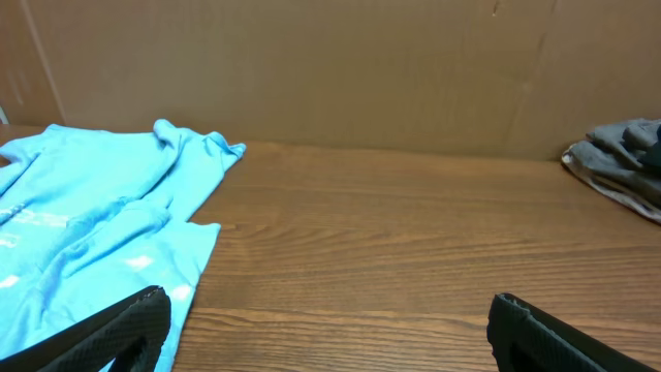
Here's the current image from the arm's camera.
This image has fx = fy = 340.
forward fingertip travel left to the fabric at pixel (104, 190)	29.2 cm
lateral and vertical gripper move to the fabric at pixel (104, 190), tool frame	27.8 cm left, 11.1 cm down
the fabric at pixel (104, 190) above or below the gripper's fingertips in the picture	above
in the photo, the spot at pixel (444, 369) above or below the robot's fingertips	below
